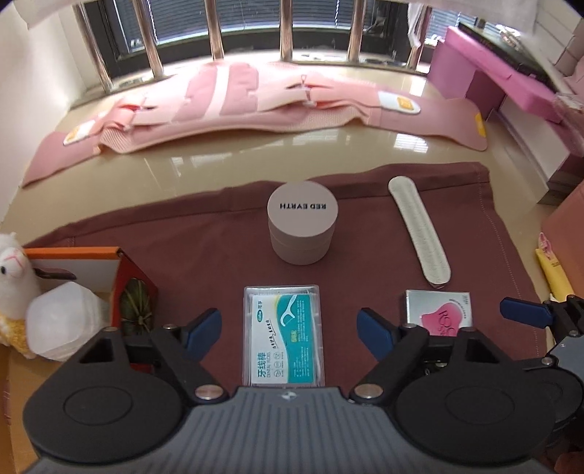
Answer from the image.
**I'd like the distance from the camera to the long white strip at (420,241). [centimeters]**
24.1 centimeters

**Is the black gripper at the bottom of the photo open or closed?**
The gripper is open.

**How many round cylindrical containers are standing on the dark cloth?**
There is one cylindrical container on the cloth.

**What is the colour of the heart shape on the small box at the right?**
Pink

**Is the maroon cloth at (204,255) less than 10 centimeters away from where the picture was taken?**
No

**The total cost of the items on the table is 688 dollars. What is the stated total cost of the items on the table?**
688 dollars

